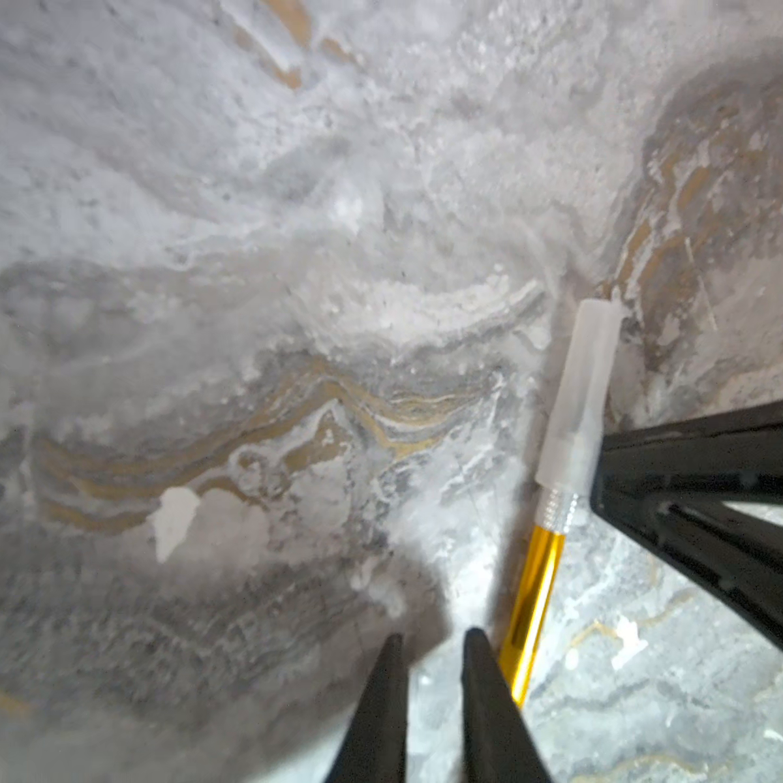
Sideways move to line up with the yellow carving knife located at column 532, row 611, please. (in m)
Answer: 0.023 to the right
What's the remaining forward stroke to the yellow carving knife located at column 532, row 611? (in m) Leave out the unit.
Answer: 0.009
